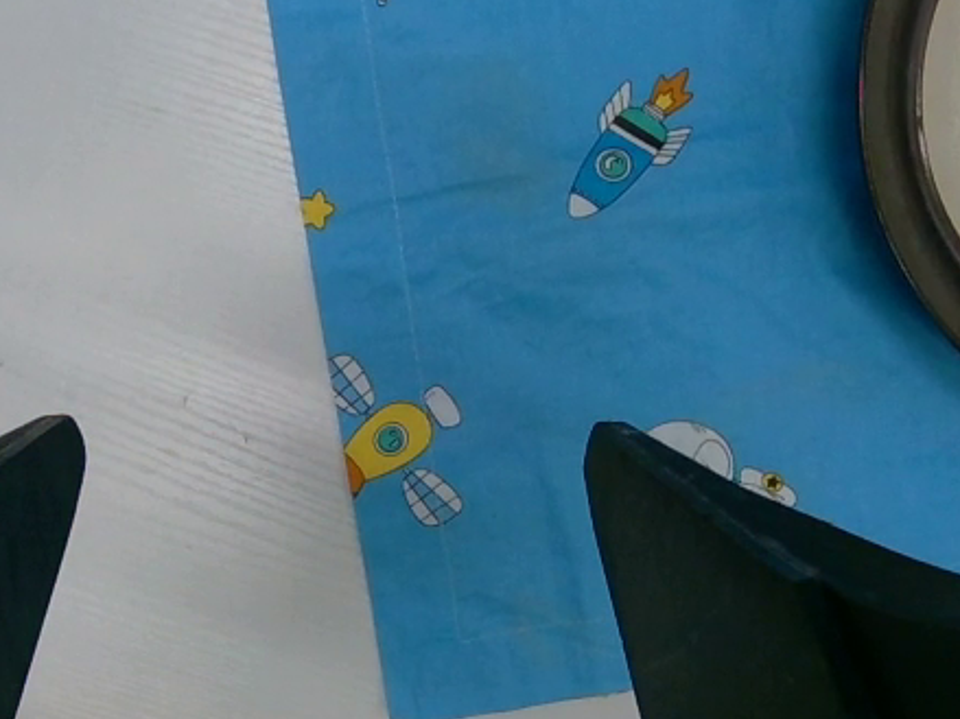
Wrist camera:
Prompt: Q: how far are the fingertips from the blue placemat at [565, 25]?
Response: My estimate: 18.2 cm.

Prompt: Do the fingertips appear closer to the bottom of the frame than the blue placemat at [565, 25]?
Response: Yes.

